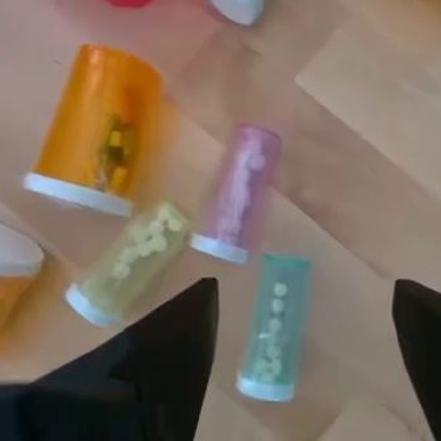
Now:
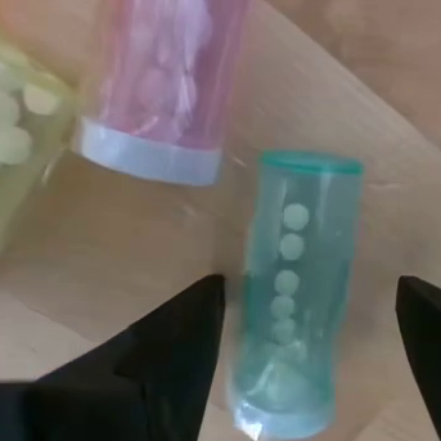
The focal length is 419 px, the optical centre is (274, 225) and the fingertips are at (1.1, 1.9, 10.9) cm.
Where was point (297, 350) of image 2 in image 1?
[276, 365]
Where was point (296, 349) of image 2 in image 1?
[275, 364]
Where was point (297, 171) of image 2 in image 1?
[281, 263]
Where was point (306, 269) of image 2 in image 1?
[284, 318]
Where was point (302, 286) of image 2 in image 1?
[282, 328]
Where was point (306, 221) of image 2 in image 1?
[285, 292]
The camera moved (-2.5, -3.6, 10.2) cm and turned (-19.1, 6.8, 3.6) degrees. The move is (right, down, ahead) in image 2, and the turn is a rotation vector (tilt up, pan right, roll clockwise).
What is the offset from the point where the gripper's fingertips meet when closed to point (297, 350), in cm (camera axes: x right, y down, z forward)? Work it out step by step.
Match in image 1: (276, 365)
Lens distortion: small
With the camera's turn undone = (276, 365) rotated by (19.1, -6.8, -3.6) degrees = (231, 222)
Parallax in y = 222 − 350 = -128 px
Pixels from centre = 222 − 225 = -3 px
Depth = (focal length × move down − pixels from centre × move ahead) / parallax = (419 × (-3.6) − (-3) × 10.2) / (-128) = (-1508.4 − (-30.6)) / (-128) = -1477.8 / (-128) = 11.5 cm
Right of the camera = (x − centre x) × depth / focal length = (297 − 274) × 11.5 / 419 = 0.6 cm
Down from the camera = (y − centre y) × depth / focal length = (350 − 225) × 11.5 / 419 = 3.4 cm
From the fingertips = (right, down, depth) − fingertips = (0.6, 3.4, 11.5) − (1.1, 1.9, 10.9) = (-0.5, 1.5, 0.6) cm
Would the fingertips close on that exact spot? maybe
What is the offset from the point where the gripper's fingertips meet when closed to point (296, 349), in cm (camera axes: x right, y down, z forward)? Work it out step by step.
Match in image 1: (275, 364)
Lens distortion: small
With the camera's turn undone = (275, 364) rotated by (19.1, -6.8, -3.6) degrees = (230, 221)
Parallax in y = 221 − 349 = -128 px
Pixels from centre = 221 − 225 = -4 px
Depth = (focal length × move down − pixels from centre × move ahead) / parallax = (419 × (-3.6) − (-4) × 10.2) / (-128) = (-1508.4 − (-40.8)) / (-128) = -1467.6 / (-128) = 11.5 cm
Right of the camera = (x − centre x) × depth / focal length = (296 − 274) × 11.5 / 419 = 0.6 cm
Down from the camera = (y − centre y) × depth / focal length = (349 − 225) × 11.5 / 419 = 3.4 cm
From the fingertips = (right, down, depth) − fingertips = (0.6, 3.4, 11.5) − (1.1, 1.9, 10.9) = (-0.5, 1.5, 0.6) cm
Would the fingertips close on that exact spot? maybe
